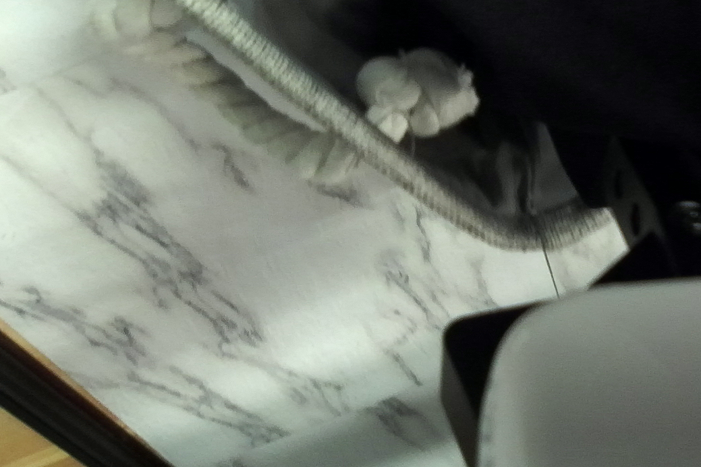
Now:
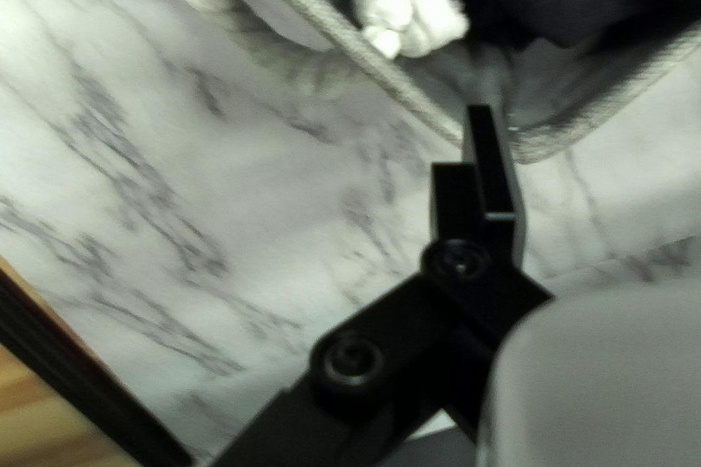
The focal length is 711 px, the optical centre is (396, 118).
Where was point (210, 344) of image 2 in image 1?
[250, 413]
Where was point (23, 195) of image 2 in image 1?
[50, 284]
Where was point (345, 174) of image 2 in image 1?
[380, 235]
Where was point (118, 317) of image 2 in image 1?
[154, 394]
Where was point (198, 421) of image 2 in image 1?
out of view
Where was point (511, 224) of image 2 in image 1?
on the gripper
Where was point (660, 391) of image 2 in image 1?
on the gripper
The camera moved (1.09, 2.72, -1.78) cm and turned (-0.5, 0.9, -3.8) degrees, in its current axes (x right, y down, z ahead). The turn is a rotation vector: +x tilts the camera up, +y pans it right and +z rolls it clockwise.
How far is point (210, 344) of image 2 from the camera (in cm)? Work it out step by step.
Same point in image 1: (250, 413)
Lens distortion: small
Without the rotation = (250, 413) rotated by (0.5, -0.9, 3.8) degrees = (220, 396)
Shift in y = 396 - 344 = 52 px
Pixels from centre = 396 - 118 = 278 px
Depth = (focal length · move down - pixels from centre · move ahead) / shift = (711 · 2.72 - 278 · (-1.78)) / 52 = (1933.92 - (-494.84)) / 52 = 2428.76 / 52 = 46.7 cm
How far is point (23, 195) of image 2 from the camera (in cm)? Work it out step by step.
Same point in image 1: (50, 284)
Lens distortion: small
Without the rotation = (50, 284) rotated by (0.5, -0.9, 3.8) degrees = (27, 255)
Shift in y = 255 - 195 = 60 px
Pixels from centre = 255 - 118 = 137 px
Depth = (focal length · move down - pixels from centre · move ahead) / shift = (711 · 2.72 - 137 · (-1.78)) / 60 = (1933.92 - (-243.86)) / 60 = 2177.78 / 60 = 36.3 cm
